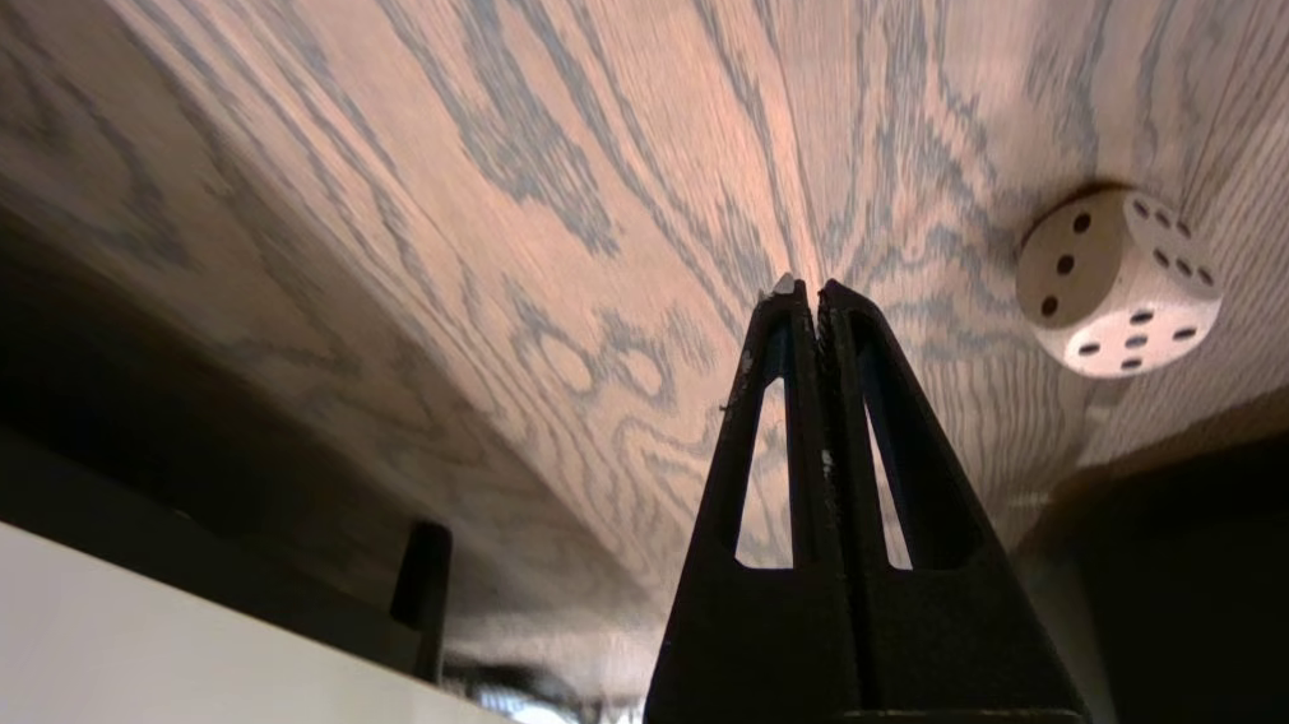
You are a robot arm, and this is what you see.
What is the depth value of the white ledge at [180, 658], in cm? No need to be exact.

Around 25 cm.

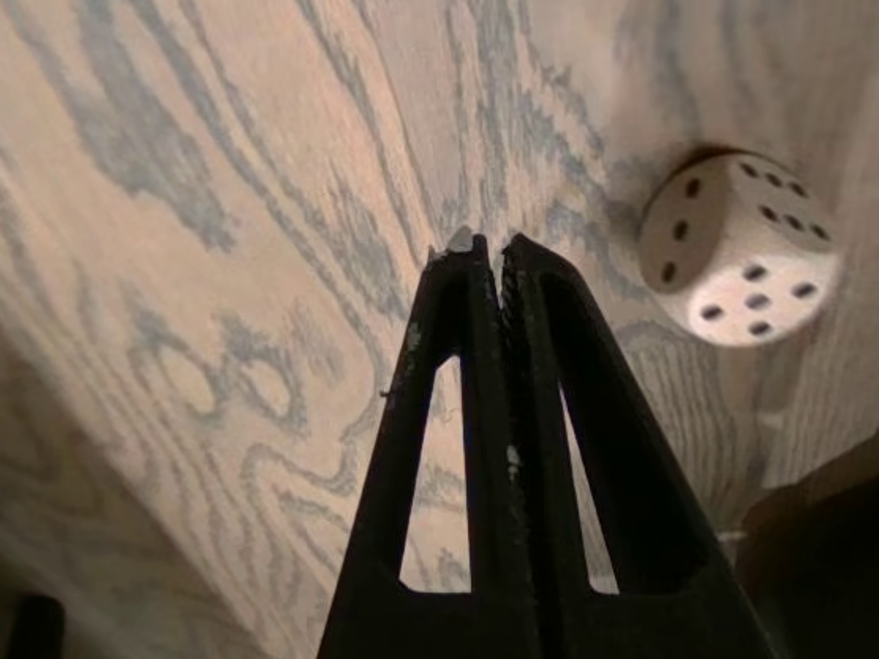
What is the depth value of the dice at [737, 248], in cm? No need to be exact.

Around 32 cm.

